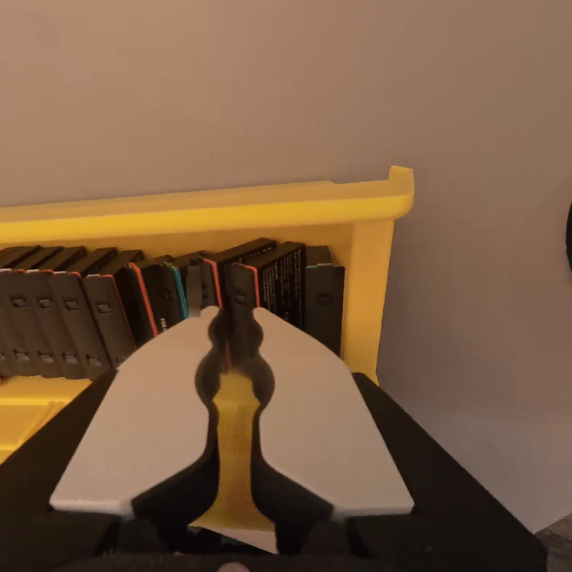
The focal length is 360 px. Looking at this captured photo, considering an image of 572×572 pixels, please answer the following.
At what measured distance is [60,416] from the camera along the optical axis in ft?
0.23

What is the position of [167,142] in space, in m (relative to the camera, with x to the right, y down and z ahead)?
(-0.053, -0.061, 0.162)

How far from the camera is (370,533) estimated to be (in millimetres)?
57

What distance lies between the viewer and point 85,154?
16.3 centimetres

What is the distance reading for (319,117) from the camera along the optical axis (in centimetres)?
16.0

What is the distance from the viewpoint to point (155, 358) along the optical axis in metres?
0.09

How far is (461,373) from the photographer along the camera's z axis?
8.20 inches

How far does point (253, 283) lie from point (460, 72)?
107 millimetres

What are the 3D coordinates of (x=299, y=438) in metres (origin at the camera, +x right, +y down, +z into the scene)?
(0.002, 0.033, 0.073)

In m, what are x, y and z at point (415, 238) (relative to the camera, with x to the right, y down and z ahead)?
(0.057, -0.019, 0.179)

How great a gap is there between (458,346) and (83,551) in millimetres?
196

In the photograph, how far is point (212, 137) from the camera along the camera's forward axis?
162 millimetres

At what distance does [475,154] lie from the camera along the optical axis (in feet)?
0.54

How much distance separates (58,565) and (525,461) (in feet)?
0.89

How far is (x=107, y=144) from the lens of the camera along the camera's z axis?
162 millimetres
